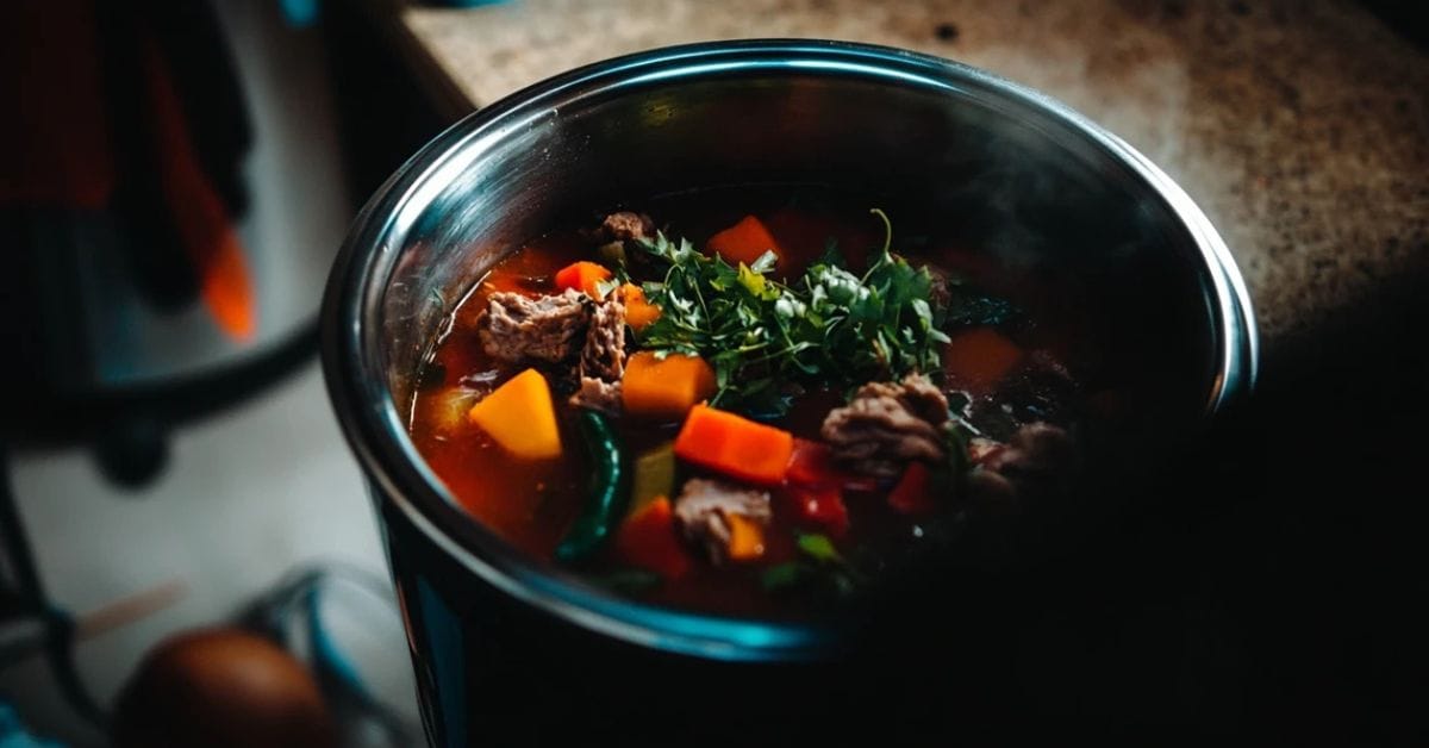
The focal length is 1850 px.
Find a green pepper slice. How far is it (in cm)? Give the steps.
Pixel: (598, 490)
Edge pixels: (586, 556), (605, 417)
Size in the image = √((605 - 586)² + (556 - 417)²) = 140 px
Real size ≈ 3.5 cm
Depth = focal length × real size / size in the image = 1850 × 3.5 / 140 = 46.2 cm
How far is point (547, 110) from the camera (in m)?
0.481
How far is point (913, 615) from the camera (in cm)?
36.2
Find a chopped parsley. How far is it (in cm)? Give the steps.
Pixel: (793, 320)
Edge pixels: (650, 323), (938, 326)
Size in the image = √((938 - 650)² + (326 - 323)²) = 288 px
Real size ≈ 7.5 cm
Depth = focal length × real size / size in the image = 1850 × 7.5 / 288 = 48.2 cm
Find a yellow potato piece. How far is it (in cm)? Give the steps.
Pixel: (520, 417)
Edge pixels: (495, 388), (557, 456)
Size in the image = √((557 - 495)² + (456 - 388)²) = 92 px
Real size ≈ 2.4 cm
Depth = focal length × real size / size in the image = 1850 × 2.4 / 92 = 48.3 cm
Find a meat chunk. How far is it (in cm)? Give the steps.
Pixel: (888, 427)
Edge pixels: (829, 446), (946, 407)
Size in the image = √((946 - 829)² + (446 - 407)²) = 123 px
Real size ≈ 3.0 cm
Depth = focal length × real size / size in the image = 1850 × 3.0 / 123 = 45.1 cm
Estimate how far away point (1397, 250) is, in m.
0.558
